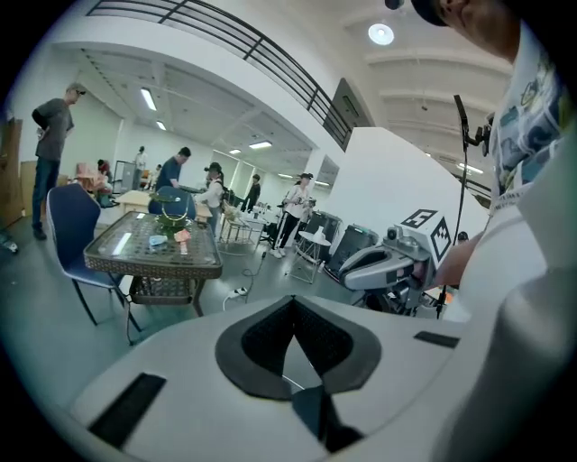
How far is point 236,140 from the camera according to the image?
14.145 feet

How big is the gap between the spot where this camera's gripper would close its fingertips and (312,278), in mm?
2180

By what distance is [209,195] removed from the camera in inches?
86.16

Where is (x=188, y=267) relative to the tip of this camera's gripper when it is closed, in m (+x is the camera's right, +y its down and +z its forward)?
(-0.424, 0.103, 0.365)

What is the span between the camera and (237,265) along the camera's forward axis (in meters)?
1.745

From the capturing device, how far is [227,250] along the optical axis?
6.648 ft

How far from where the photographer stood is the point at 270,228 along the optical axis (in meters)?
3.454

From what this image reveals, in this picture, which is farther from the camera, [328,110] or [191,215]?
[328,110]

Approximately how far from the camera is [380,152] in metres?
2.630

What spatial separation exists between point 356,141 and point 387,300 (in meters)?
3.751

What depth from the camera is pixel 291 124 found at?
6.815 ft

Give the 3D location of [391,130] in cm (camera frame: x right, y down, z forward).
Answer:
(402.8, -394.3, 393.9)

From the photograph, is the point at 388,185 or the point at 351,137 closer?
the point at 388,185

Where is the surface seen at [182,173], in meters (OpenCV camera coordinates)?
(-4.770, -2.480, 4.872)

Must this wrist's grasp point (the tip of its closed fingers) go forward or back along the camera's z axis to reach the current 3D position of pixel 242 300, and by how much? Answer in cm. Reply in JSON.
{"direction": "forward", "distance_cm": 109.6}

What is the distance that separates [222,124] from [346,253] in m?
4.753

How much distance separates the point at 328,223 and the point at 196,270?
248.6 cm

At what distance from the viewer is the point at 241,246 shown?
2358mm

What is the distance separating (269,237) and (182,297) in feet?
10.149

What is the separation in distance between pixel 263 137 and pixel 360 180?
301.3 centimetres

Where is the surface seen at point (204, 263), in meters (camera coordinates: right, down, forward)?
(-0.388, 0.152, 0.548)

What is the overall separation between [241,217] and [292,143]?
2.854m

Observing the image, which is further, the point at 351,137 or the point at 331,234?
the point at 351,137

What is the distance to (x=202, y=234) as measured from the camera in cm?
82.2

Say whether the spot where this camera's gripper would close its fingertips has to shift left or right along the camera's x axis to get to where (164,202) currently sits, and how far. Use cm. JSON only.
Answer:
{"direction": "left", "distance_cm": 74.0}

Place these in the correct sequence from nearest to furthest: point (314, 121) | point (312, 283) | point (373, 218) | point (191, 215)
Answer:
point (191, 215), point (312, 283), point (314, 121), point (373, 218)

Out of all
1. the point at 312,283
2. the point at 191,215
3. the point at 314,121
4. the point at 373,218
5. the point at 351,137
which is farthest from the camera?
the point at 351,137
